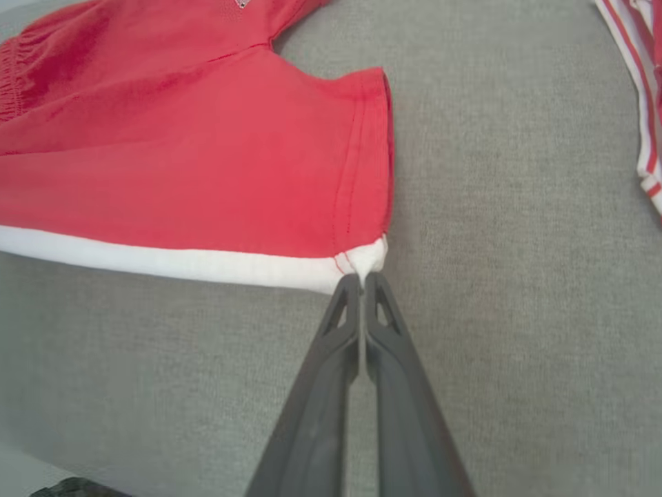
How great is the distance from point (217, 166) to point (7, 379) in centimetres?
20.4

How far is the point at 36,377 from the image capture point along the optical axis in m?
0.231

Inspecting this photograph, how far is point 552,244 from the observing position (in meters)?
0.155

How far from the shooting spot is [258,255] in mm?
194

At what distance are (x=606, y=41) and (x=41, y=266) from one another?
39.9 centimetres

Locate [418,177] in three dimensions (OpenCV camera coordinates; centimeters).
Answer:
(4.9, -4.0, 18.8)

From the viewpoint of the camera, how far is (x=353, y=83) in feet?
0.733

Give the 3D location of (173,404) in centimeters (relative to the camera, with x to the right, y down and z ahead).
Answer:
(-8.8, 8.8, 19.4)

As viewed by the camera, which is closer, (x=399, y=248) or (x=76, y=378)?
(x=399, y=248)

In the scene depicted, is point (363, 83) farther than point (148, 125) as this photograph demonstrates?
No

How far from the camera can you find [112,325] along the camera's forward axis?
22.0 centimetres

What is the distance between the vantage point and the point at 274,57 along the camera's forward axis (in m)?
0.252

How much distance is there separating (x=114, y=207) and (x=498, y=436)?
0.845 feet

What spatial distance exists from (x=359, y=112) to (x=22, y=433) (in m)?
0.299

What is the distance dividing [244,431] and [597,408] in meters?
0.173

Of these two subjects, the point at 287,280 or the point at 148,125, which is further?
the point at 148,125

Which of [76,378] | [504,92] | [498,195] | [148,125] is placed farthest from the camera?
[148,125]

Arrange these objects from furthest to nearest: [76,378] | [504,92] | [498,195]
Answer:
[76,378] → [504,92] → [498,195]

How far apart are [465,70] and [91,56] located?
29.2 centimetres

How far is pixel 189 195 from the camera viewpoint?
222mm

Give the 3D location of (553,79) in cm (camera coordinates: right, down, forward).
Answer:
(13.1, -10.1, 18.7)

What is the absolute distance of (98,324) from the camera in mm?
224

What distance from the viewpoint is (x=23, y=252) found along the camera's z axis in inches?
9.82
